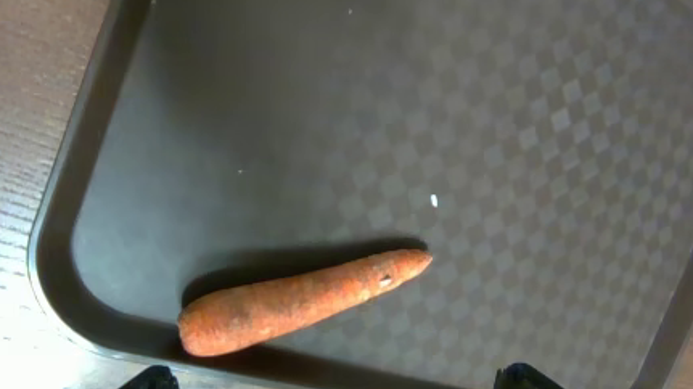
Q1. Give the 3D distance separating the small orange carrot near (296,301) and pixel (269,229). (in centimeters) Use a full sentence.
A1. Taking depth into account, the small orange carrot near (296,301) and pixel (269,229) are 3.8 cm apart.

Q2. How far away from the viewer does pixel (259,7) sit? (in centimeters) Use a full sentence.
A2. Looking through the camera, pixel (259,7) is about 23.4 cm away.

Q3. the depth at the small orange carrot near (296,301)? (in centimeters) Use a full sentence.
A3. The small orange carrot near (296,301) appears at a camera distance of 24.0 cm.

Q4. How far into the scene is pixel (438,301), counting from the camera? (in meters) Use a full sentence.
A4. From the viewpoint of this photo, pixel (438,301) is 0.299 m away.

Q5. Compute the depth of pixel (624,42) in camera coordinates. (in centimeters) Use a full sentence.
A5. Looking through the camera, pixel (624,42) is about 31.5 cm away.

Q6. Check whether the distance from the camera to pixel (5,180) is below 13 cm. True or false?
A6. false

